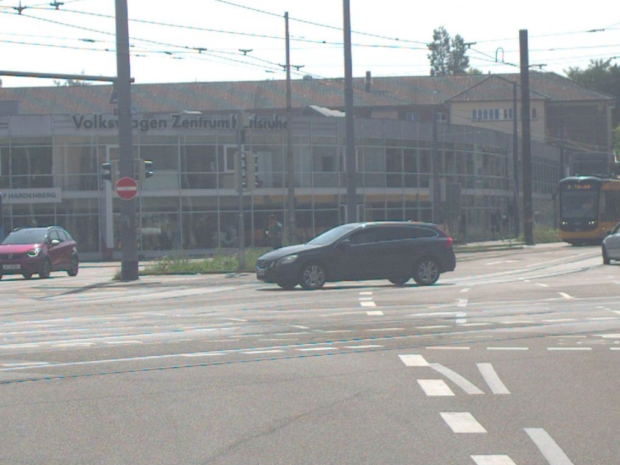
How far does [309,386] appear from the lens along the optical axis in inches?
763

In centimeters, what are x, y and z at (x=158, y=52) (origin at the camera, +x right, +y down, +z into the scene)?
(-400, -475, 5541)

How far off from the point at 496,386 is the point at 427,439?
13.5 feet

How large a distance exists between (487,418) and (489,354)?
6.24 metres

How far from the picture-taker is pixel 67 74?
184ft

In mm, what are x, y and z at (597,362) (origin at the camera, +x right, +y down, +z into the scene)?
(3010, 1353, 21957)

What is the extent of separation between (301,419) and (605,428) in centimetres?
239

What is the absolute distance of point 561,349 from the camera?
77.9ft

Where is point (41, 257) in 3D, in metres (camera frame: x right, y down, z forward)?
(-7.90, 0.74, 61.44)

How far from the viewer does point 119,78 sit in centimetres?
5566

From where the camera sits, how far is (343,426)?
16.2m

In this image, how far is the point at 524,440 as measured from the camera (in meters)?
15.2

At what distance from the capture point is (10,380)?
19877 millimetres

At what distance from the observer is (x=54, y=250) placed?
61.6m

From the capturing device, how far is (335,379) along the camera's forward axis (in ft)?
65.5
